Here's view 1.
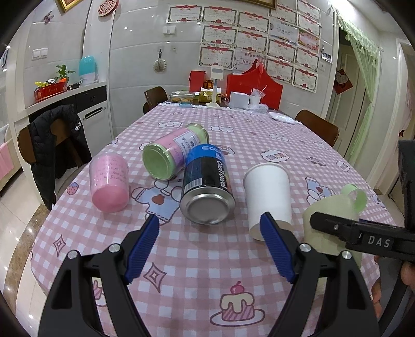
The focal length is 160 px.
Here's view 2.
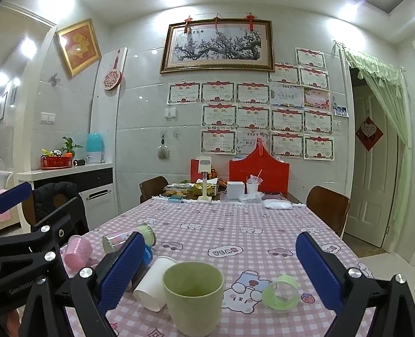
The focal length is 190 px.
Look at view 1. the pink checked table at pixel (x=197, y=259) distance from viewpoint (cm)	16.3
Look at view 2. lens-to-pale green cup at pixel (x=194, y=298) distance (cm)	17.1
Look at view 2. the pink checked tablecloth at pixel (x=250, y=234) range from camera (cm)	58.1
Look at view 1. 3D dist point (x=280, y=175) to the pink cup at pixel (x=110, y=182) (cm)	22.3
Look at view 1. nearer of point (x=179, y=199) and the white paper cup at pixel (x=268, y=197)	white paper cup at pixel (x=268, y=197)
